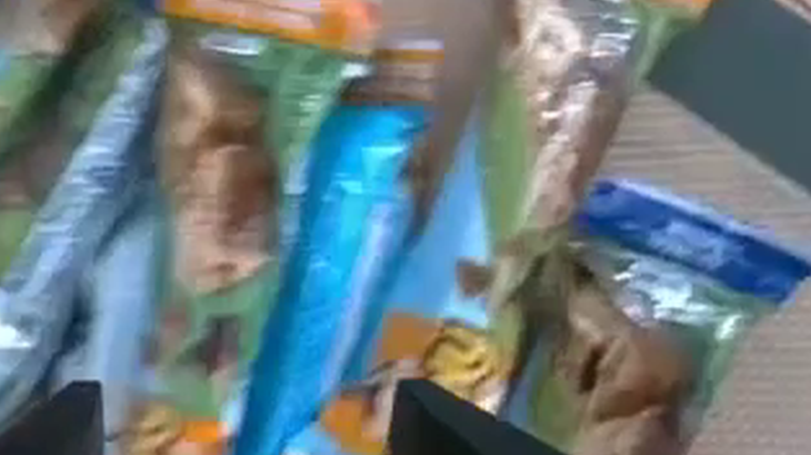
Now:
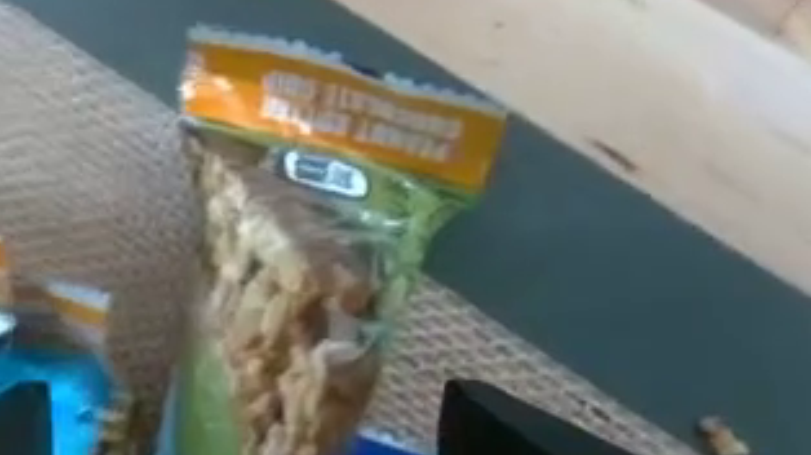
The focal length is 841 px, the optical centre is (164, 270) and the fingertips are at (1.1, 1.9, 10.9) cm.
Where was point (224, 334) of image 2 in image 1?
[523, 73]
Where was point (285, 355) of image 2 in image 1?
[565, 90]
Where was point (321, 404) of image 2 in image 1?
[585, 126]
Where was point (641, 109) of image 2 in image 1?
out of view
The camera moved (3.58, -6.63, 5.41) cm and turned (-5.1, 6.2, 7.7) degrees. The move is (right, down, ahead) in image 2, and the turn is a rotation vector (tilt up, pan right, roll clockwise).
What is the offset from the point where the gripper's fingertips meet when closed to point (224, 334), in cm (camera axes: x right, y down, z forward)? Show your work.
In image 1: (523, 73)
Lens distortion: small
Without the rotation = (523, 73) rotated by (5.1, -6.2, -7.7) degrees = (394, -39)
Disparity in y = -39 - 334 = -373 px
Pixels from centre = -39 - 270 = -309 px
Depth = (focal length × move down - pixels from centre × move ahead) / disparity = (841 × (-6.63) - (-309) × 5.41) / (-373) = (-5575.83 - (-1671.69)) / (-373) = -3904.14 / (-373) = 10.5 cm
Right of the camera = (x - centre x) × depth / focal length = (224 - 164) × 10.5 / 841 = 0.7 cm
Down from the camera = (y - centre y) × depth / focal length = (334 - 270) × 10.5 / 841 = 0.8 cm
From the fingertips = (right, down, depth) - fingertips = (0.7, 0.8, 10.5) - (1.1, 1.9, 10.9) = (-0.4, -1.1, -0.4) cm
Between the fingers? maybe
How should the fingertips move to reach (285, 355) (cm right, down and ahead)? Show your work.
In image 1: (565, 90)
Lens distortion: small
Without the rotation = (565, 90) rotated by (5.1, -6.2, -7.7) degrees = (435, -26)
Disparity in y = -26 - 355 = -381 px
Pixels from centre = -26 - 270 = -296 px
Depth = (focal length × move down - pixels from centre × move ahead) / disparity = (841 × (-6.63) - (-296) × 5.41) / (-381) = (-5575.83 - (-1601.36)) / (-381) = -3974.47 / (-381) = 10.4 cm
Right of the camera = (x - centre x) × depth / focal length = (285 - 164) × 10.4 / 841 = 1.5 cm
Down from the camera = (y - centre y) × depth / focal length = (355 - 270) × 10.4 / 841 = 1.1 cm
From the fingertips = (right, down, depth) - fingertips = (1.5, 1.1, 10.4) - (1.1, 1.9, 10.9) = (0.4, -0.8, -0.5) cm
Between the fingers? yes
